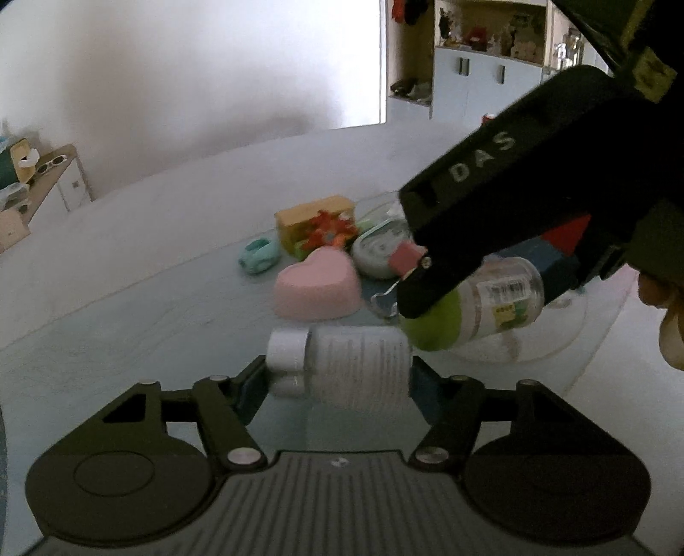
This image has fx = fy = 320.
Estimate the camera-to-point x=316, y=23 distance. 81.2 cm
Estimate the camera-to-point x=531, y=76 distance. 141.6 cm
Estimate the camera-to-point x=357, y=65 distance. 99.2 cm
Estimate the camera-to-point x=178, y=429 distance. 15.0 cm
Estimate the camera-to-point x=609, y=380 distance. 18.6 cm
